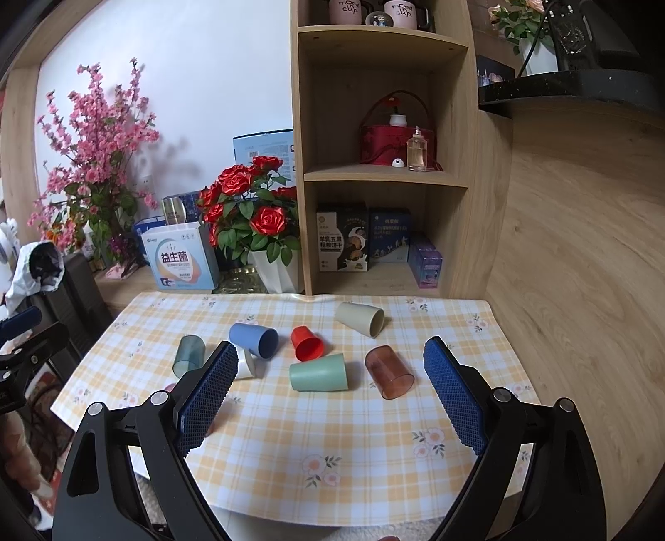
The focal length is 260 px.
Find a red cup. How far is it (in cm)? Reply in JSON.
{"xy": [308, 346], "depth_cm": 54.4}
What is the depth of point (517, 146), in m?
0.452
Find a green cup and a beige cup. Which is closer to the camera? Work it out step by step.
Green cup: pixel (326, 373), depth ≈ 44.6 cm
Beige cup: pixel (363, 318), depth ≈ 58.2 cm
Compare the depths: 44.6 < 58.2
Closer to the camera: green cup
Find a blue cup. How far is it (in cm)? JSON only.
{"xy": [262, 341], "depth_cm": 54.0}
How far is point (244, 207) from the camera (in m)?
0.552
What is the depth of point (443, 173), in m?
0.632
